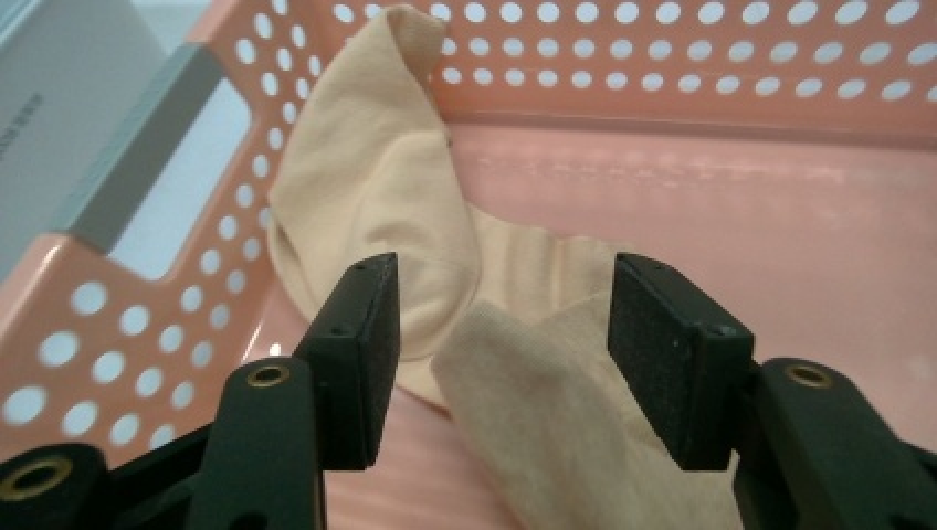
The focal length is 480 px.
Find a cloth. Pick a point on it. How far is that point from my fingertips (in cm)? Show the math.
Where the fingertips would meet: pixel (505, 292), depth ≈ 11.2 cm
Cloth: pixel (504, 285), depth ≈ 18.7 cm
Ahead = object depth - fingertip depth = 18.7 - 11.2 = 7.5 cm
Right of the fingertips ≈ 0.6 cm
Down from the fingertips ≈ 0.2 cm
Straight-line distance = sqrt(ahead^2 + right^2 + down^2) = sqrt(7.5^2 + 0.6^2 + 0.2^2) = 7.5 cm
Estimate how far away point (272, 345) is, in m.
0.192
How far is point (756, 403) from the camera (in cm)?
6.7
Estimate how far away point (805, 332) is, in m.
0.165
